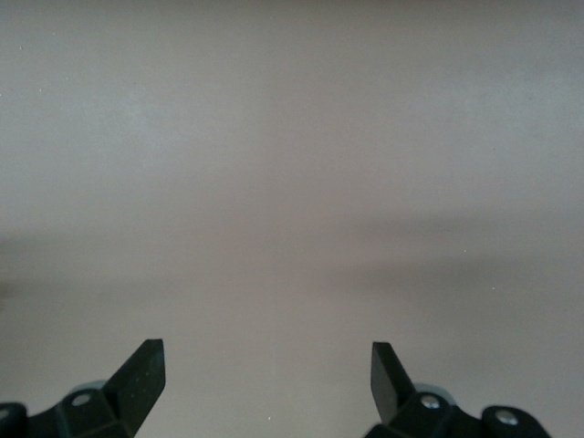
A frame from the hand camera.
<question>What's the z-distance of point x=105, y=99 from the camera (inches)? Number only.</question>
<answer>20</answer>
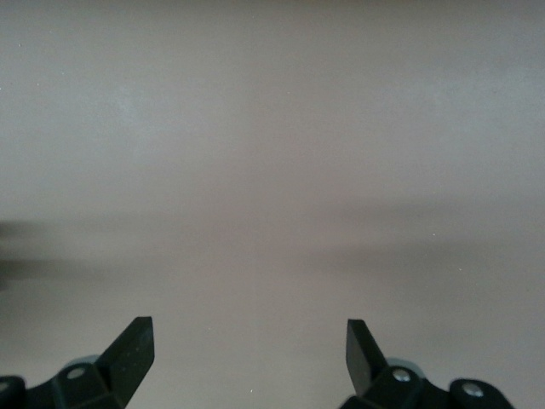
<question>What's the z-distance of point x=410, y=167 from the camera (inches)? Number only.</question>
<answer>21</answer>
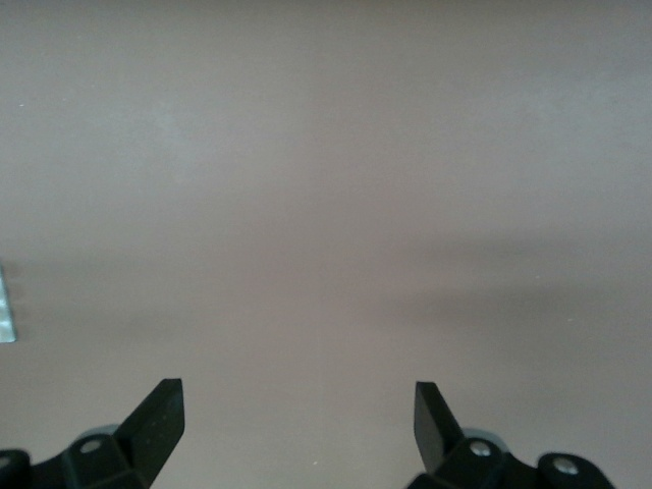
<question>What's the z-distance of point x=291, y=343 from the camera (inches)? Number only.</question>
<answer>22</answer>
